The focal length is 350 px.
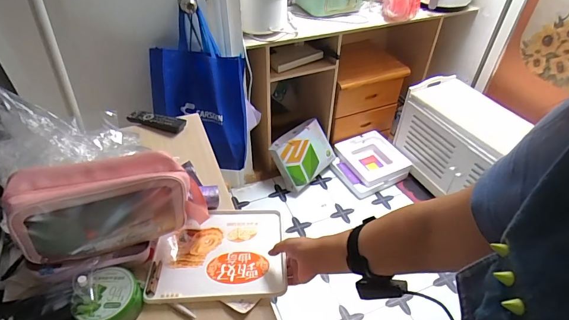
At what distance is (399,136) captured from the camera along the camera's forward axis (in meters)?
1.808

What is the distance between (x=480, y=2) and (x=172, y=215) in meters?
1.603

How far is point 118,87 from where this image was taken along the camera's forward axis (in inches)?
59.97

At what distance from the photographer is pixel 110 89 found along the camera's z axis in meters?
1.511

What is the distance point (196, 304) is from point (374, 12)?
1.378 metres

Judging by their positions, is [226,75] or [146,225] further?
[226,75]

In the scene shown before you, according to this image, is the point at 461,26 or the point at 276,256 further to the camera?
the point at 461,26

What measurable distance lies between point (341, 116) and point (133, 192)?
1.310m

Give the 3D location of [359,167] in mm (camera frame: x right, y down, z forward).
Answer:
(392, 41, 1828)

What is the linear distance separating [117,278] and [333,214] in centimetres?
117.4

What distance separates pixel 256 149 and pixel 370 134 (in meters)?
0.625

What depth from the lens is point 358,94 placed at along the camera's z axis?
1.682 meters

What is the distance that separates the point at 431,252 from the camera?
392 millimetres

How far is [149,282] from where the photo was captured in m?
0.615

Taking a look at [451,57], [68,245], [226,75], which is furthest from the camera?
[451,57]

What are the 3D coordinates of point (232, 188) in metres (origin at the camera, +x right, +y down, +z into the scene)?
(-0.259, 0.144, 1.763)

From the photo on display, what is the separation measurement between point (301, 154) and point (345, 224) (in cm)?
38.4

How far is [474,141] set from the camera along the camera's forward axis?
4.553 ft

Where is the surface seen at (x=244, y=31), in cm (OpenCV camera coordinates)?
(-15.3, -48.5, 133.8)

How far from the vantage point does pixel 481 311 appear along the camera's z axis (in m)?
0.212

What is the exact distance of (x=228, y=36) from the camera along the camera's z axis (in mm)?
1294

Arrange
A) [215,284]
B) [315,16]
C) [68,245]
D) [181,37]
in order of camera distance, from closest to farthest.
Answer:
[68,245], [215,284], [181,37], [315,16]

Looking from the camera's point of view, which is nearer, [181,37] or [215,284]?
[215,284]
